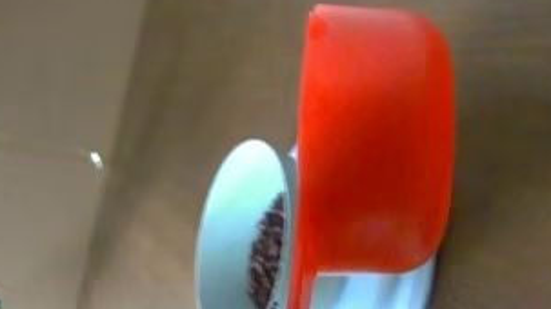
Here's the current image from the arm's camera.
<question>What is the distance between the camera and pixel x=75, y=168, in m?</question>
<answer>I'd say 1.091 m.</answer>
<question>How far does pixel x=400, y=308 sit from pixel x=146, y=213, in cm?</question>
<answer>About 57.5 cm.</answer>
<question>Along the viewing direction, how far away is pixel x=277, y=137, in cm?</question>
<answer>Depth: 51.4 cm.</answer>
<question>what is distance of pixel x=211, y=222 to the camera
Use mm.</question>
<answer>About 390 mm from the camera.</answer>
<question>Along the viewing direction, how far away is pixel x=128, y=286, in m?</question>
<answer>0.833 m, roughly.</answer>
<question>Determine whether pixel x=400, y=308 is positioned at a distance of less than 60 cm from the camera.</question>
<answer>yes</answer>
